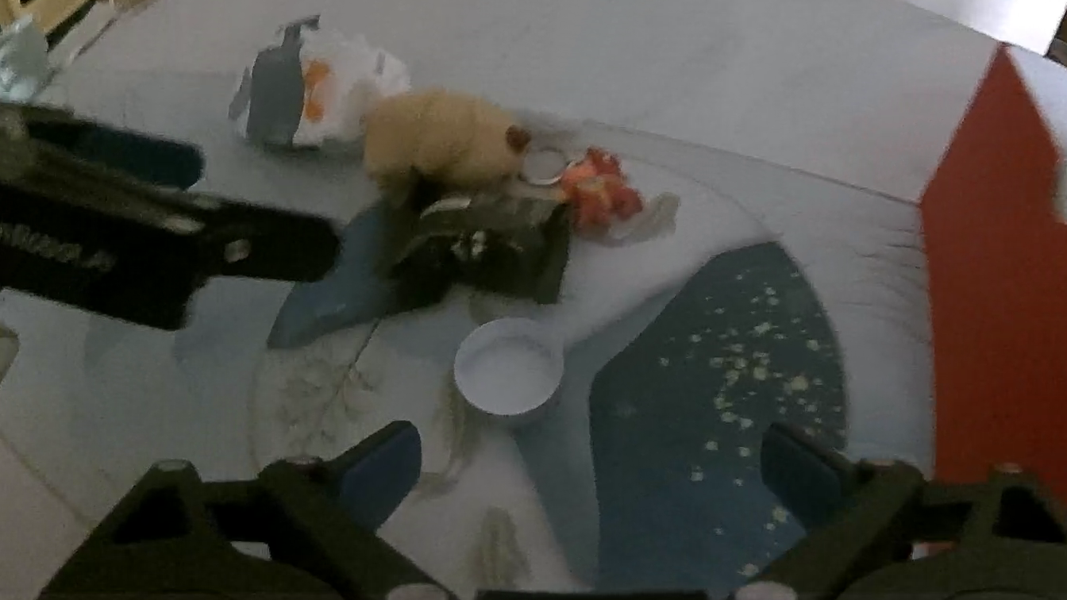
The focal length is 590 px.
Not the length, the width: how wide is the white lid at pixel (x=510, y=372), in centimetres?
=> 4.1
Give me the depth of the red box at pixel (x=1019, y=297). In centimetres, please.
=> 17.2
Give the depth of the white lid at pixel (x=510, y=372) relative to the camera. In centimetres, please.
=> 21.8
